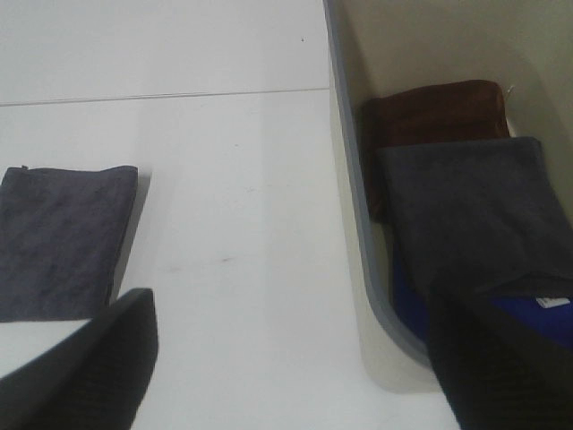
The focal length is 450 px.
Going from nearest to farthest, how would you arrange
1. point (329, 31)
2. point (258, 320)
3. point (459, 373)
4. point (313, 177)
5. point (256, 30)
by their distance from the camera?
point (459, 373)
point (329, 31)
point (258, 320)
point (313, 177)
point (256, 30)

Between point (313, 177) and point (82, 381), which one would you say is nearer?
point (82, 381)

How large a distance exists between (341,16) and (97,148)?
33.1 cm

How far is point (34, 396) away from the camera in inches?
2.77

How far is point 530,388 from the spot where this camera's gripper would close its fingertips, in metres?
0.06

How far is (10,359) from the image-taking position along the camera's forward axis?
422 mm

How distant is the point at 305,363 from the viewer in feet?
1.35

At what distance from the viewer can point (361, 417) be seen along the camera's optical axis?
1.273 ft

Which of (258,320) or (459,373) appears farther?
(258,320)

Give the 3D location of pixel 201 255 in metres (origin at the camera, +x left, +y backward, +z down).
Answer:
(0.089, -0.472, 0.059)

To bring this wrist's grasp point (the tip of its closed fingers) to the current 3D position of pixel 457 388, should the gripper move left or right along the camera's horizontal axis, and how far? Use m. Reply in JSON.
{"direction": "right", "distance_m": 0.039}

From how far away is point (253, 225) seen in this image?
489 mm

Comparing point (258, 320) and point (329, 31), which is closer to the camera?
point (329, 31)

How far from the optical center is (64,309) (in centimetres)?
43.5

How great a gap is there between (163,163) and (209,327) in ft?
0.69

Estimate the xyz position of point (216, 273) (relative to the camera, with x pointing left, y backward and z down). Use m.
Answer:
(0.073, -0.461, 0.076)

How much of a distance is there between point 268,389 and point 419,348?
0.732ft

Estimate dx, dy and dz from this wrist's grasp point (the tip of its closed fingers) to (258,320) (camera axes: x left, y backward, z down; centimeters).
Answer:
(2.8, -31.4, 8.5)

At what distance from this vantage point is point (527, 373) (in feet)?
0.25

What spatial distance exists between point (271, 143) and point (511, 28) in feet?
0.93

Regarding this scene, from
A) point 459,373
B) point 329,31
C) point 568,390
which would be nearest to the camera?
point 568,390

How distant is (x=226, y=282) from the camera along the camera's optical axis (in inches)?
17.92

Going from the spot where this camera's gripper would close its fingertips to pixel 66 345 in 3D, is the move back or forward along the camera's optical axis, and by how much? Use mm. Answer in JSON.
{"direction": "back", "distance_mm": 33}

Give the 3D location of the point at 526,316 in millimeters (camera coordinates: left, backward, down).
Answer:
(-198, -374, 97)

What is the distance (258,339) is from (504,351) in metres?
0.36

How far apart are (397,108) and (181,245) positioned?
292mm

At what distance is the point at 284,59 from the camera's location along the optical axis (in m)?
0.63
